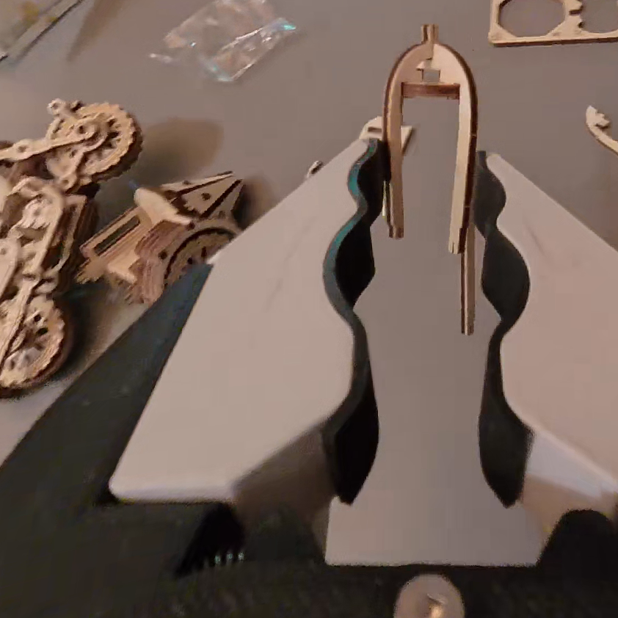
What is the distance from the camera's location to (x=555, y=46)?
0.797 ft

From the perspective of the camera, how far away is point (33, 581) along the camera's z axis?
6.8cm

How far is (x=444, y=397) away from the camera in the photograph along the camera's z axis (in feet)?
0.690

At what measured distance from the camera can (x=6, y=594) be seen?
68 mm

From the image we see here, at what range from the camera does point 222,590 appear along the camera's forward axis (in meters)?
0.059

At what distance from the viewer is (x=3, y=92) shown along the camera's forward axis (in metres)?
0.355
